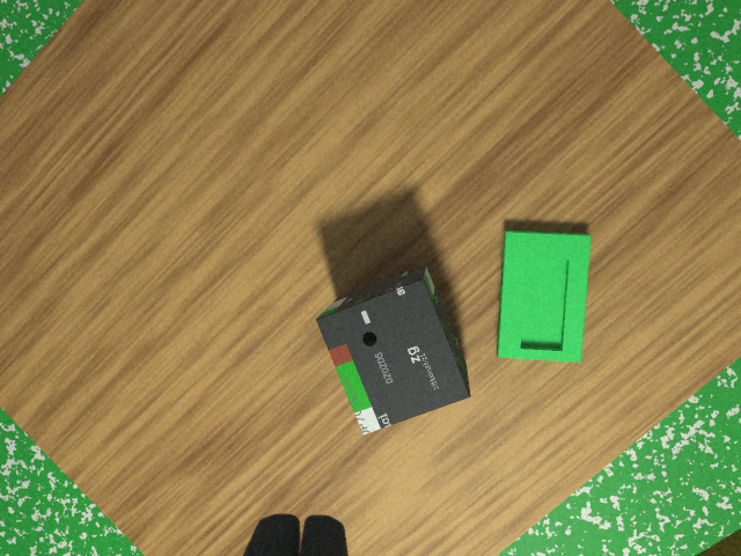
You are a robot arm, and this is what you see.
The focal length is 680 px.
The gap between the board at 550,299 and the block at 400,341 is 0.7 inches.
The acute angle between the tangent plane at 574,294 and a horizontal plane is 0 degrees.
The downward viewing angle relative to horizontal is 80 degrees.
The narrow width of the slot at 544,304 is 0.9 inches.
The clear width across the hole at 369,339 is 0.3 inches.
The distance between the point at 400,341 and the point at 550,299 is 3.9 inches.
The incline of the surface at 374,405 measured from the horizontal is 0 degrees.
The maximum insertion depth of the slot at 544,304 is 0.2 inches.
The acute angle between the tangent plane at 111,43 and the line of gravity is 90 degrees.
